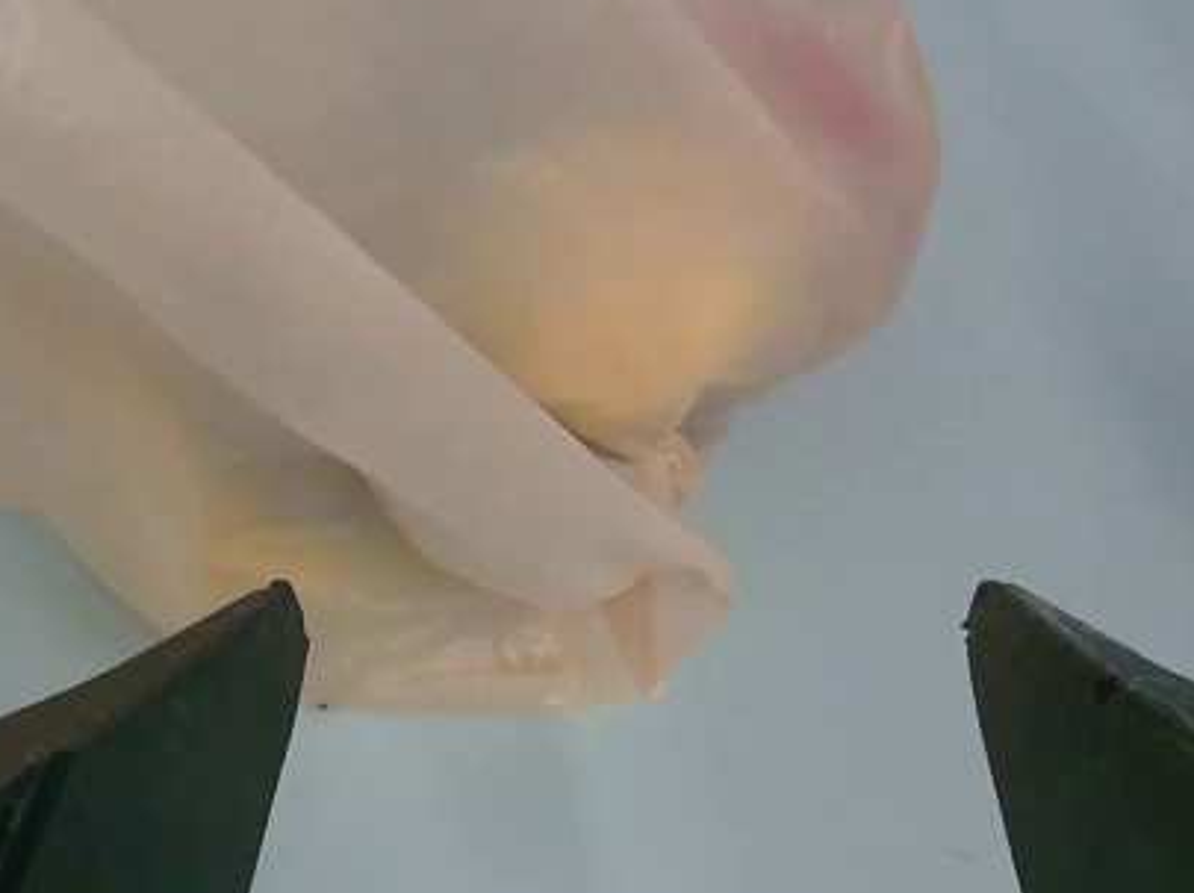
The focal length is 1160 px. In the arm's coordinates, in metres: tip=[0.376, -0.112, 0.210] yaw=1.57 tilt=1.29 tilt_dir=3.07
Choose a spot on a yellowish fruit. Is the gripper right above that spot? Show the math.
Yellowish fruit: pixel (623, 278)
Going straight down, the gripper lands at: (480, 784)
Offset right in the picture: about 0.017 m
Offset up in the picture: about 0.098 m
Picture right, in the arm's axes = (cos(yaw), sin(yaw)) = (cos(1.57), sin(1.57)) = (0.001, 1.000)
Picture up, in the arm's axes = (-sin(yaw), cos(yaw)) = (-1.000, 0.001)
Move = offset right * picture right + offset up * picture up = 0.017 * (0.001, 1.000) + 0.098 * (-1.000, 0.001) = (-0.098, 0.017) m
Target = tip + move = (0.376, -0.112) + (-0.098, 0.017) = (0.278, -0.095) m
Length of the move = sqrt((-0.098)^2 + 0.017^2) = 0.099 m
Lined up (within 0.02 m)? 0.099 >= 0.02, so no
